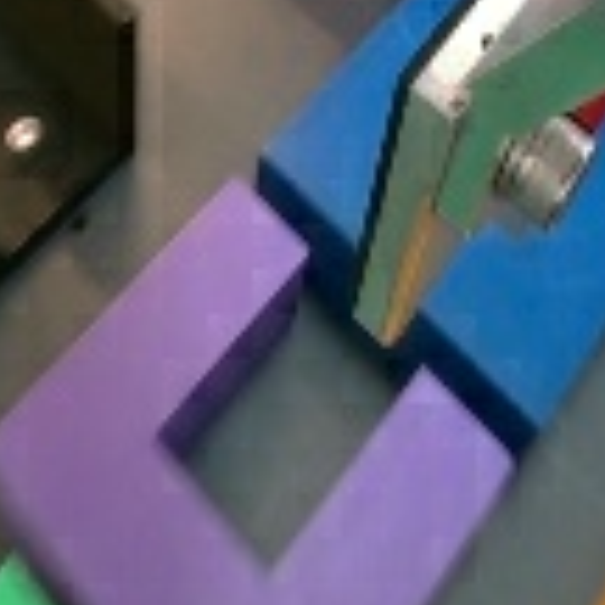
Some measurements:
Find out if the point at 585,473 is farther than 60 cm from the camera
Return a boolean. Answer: false
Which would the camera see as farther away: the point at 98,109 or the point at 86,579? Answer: the point at 98,109
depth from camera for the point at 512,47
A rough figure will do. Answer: roughly 11 cm
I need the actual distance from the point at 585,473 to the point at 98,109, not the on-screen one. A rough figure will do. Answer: roughly 18 cm
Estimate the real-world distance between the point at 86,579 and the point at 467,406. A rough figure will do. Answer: roughly 12 cm
